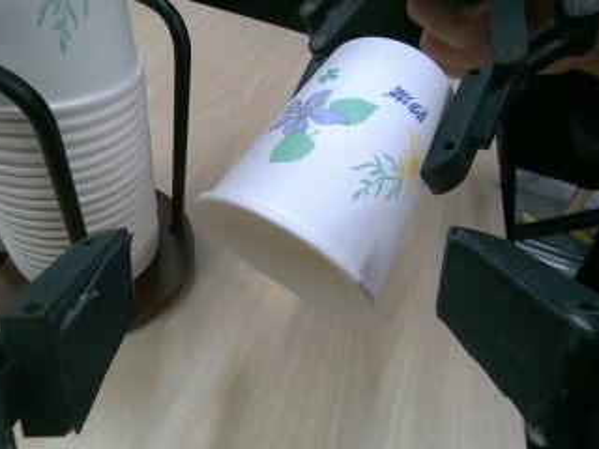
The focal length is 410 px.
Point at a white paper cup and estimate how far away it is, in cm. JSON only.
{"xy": [309, 208], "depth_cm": 10.8}
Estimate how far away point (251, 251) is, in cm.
13.8
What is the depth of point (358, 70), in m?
0.132
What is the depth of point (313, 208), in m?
0.108
